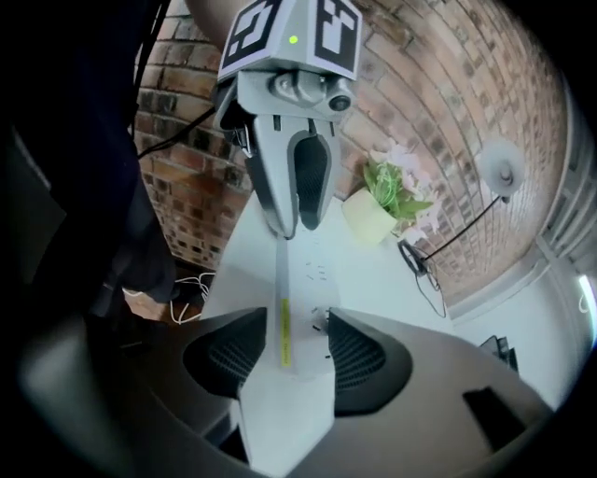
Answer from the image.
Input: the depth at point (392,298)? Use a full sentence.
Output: The distance from the camera to point (392,298) is 9in.
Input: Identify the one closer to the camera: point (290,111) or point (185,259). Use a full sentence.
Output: Between point (290,111) and point (185,259), the one closer to the camera is point (290,111).
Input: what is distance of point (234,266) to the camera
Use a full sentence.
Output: Relative to the camera, point (234,266) sits at a depth of 5in.
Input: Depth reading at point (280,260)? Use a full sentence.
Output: Point (280,260) appears at a camera distance of 6in.
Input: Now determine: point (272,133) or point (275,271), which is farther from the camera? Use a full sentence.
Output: When point (272,133) and point (275,271) are compared by camera distance, the farther is point (275,271).
